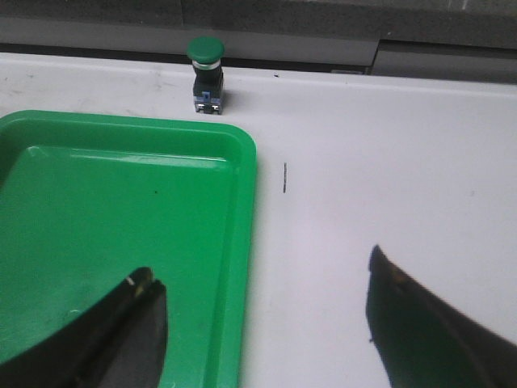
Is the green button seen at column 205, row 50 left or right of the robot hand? Left.
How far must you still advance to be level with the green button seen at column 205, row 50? 0.32 meters.
